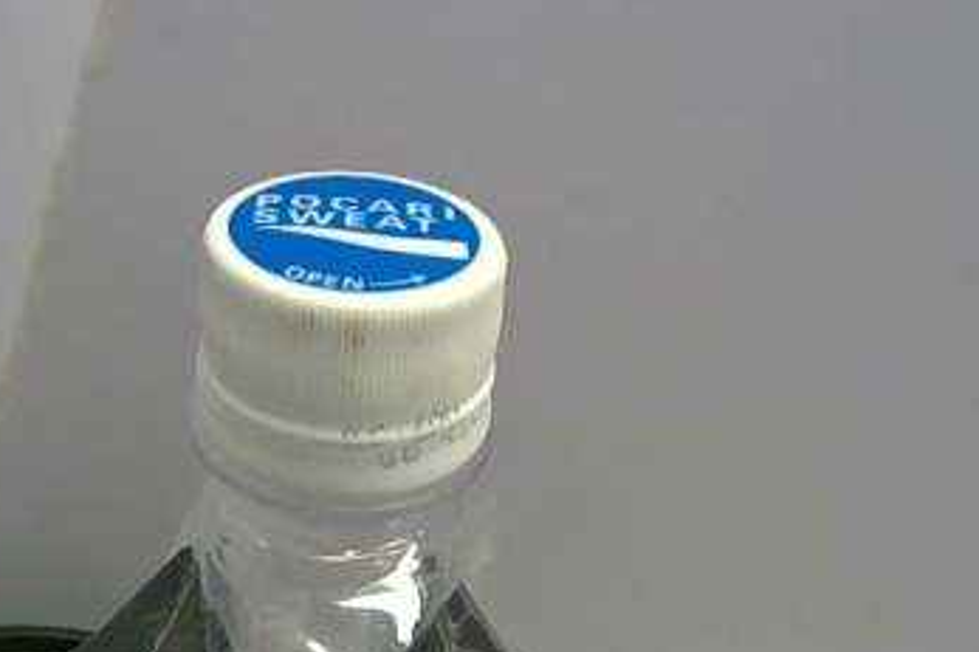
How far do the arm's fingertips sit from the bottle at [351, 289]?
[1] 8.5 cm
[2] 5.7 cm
2
